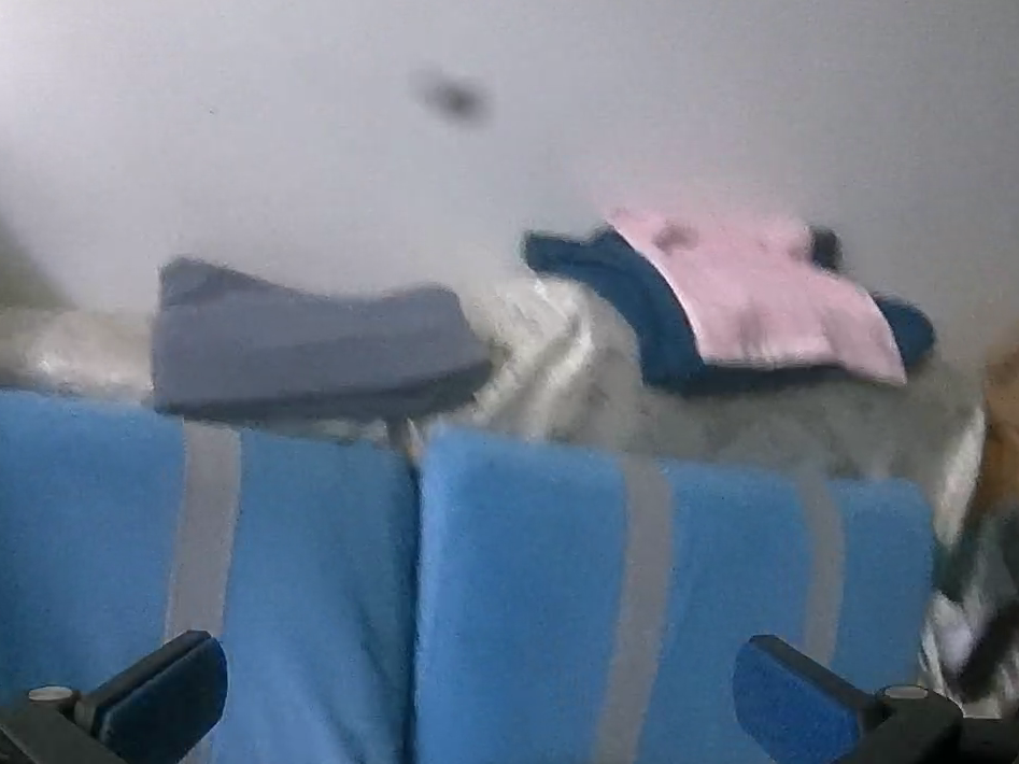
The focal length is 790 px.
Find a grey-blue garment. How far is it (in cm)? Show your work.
Pixel: (240, 345)
Edges: (153, 333), (489, 371)
Apparent span = √((489 − 153)² + (371 − 333)²) = 338 px
Physical span ≈ 29.3 cm
Distance = focal length × physical span / apparent span = 790 × 29.3 / 338 = 68.5 cm
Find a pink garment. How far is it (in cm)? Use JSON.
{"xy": [748, 287], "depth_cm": 71.0}
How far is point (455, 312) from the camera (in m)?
0.731
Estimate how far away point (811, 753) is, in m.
0.098
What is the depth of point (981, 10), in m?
0.784
